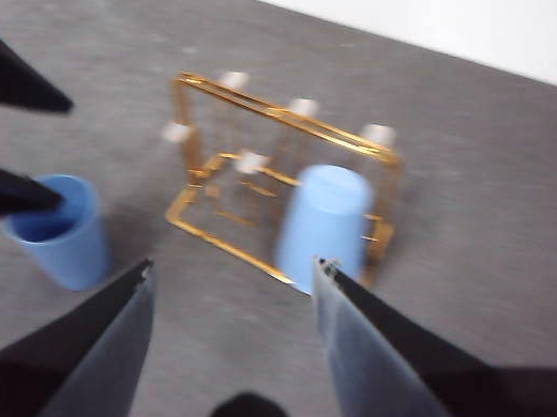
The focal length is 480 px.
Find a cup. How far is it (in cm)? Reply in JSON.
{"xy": [325, 222], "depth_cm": 39.9}
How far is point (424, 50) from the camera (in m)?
0.775
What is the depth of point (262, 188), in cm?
59.2
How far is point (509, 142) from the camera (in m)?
0.637
